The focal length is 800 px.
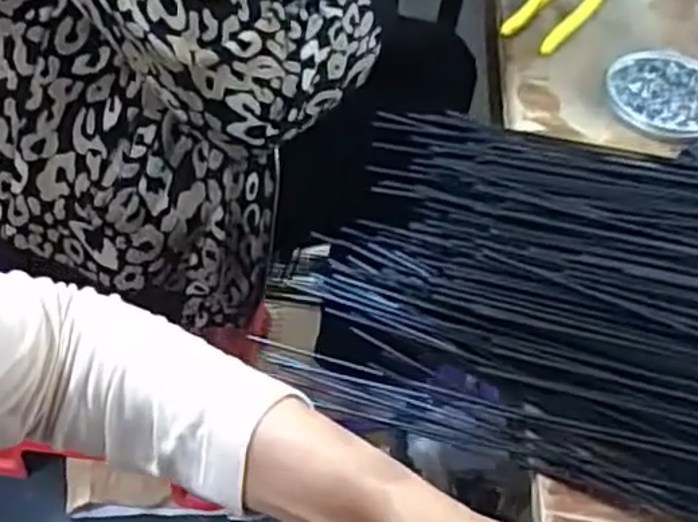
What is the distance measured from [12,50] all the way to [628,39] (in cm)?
48.9

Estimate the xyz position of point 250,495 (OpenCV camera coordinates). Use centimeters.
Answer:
(-4.3, 10.2, 33.8)

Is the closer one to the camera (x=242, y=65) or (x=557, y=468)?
(x=557, y=468)

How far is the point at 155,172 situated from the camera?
0.684 m

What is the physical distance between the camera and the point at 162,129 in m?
0.678

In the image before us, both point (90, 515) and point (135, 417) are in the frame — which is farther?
point (90, 515)

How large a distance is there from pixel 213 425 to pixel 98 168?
39.3cm

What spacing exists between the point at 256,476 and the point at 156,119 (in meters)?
0.418

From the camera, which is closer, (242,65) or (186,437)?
(186,437)

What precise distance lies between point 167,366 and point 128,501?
0.834 m

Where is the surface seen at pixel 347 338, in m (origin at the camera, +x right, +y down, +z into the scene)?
(-0.002, 0.046, 0.471)

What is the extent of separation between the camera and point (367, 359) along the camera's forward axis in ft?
1.528

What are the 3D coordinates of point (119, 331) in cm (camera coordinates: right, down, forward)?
(-11.2, 3.4, 37.8)

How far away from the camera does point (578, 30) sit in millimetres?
701

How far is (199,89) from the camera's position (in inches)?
22.94

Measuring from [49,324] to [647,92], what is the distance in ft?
1.564

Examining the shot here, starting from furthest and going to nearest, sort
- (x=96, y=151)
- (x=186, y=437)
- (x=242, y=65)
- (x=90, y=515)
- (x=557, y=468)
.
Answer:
(x=90, y=515), (x=96, y=151), (x=242, y=65), (x=557, y=468), (x=186, y=437)

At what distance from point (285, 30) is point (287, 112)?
0.059 meters

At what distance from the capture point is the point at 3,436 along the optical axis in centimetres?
38.4

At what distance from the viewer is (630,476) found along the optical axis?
418 mm

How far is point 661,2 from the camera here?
0.733 metres

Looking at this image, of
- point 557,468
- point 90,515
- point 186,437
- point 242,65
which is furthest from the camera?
point 90,515

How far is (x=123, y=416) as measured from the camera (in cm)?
36.6
